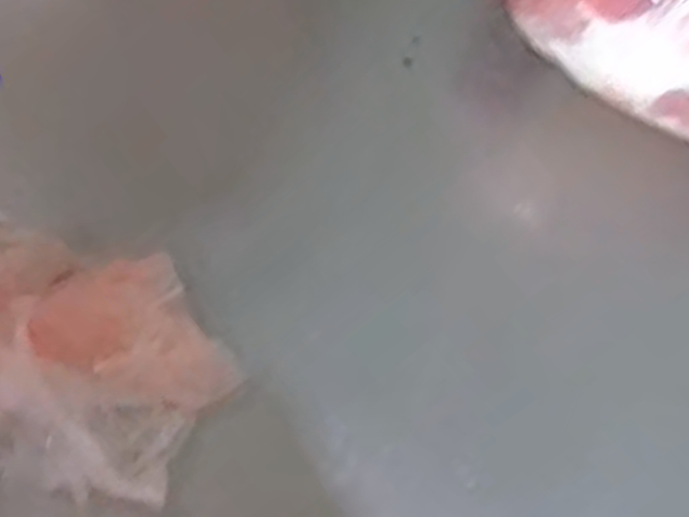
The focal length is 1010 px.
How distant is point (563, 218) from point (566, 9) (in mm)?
205

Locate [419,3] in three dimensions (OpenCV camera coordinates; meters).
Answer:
(0.052, -0.200, 0.860)

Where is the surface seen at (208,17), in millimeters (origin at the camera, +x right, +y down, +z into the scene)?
(-121, -202, 878)

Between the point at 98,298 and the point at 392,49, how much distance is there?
342 millimetres

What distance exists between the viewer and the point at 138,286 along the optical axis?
678 millimetres

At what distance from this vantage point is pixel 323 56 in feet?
2.846

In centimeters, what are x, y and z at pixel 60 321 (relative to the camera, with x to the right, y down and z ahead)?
(-18.6, 4.1, 63.7)

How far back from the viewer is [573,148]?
898 mm

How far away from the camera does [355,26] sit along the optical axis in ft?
2.839

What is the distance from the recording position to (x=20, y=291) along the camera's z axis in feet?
2.064

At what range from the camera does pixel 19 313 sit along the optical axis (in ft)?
2.000

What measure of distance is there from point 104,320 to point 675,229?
19.37 inches

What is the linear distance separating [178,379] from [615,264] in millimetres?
397

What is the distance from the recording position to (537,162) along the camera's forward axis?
894mm

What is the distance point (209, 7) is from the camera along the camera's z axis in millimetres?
879

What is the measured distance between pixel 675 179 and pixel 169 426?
0.477 m

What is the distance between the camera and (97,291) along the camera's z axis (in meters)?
0.655
